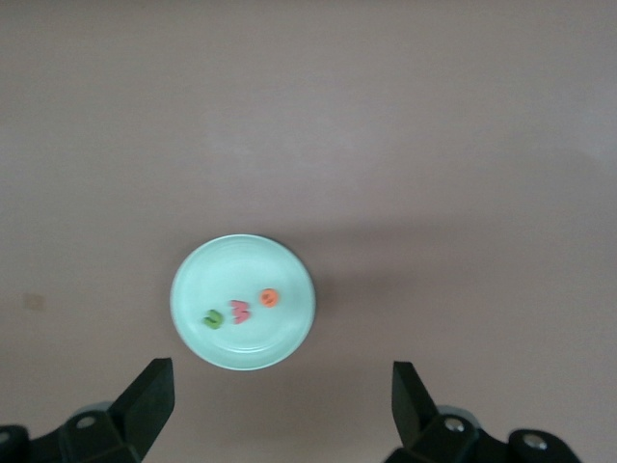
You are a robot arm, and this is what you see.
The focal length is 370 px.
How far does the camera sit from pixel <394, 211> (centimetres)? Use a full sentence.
Pixel <394, 211> is at a depth of 53.7 centimetres.
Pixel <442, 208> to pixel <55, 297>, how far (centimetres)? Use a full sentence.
As the crow flies, pixel <442, 208> to pixel <55, 297> is 58.2 centimetres.
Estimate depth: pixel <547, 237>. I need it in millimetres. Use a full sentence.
From the viewpoint of this photo, pixel <547, 237> is 544 millimetres away.
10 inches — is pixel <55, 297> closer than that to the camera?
No
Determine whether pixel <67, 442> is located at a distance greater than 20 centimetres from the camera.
No
